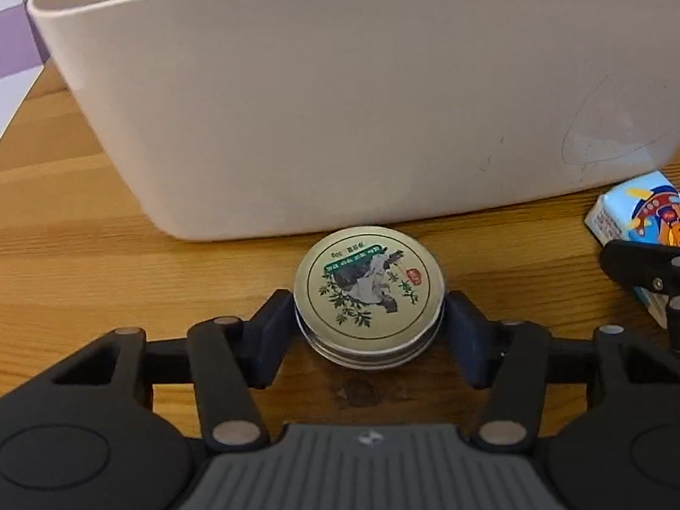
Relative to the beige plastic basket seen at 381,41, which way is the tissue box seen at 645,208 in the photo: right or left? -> right
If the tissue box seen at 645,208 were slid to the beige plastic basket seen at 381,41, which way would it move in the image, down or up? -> up
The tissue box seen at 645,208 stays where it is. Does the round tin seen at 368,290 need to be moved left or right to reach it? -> right
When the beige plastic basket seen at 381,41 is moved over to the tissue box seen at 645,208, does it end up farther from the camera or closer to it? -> farther
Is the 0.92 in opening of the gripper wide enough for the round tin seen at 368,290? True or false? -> false
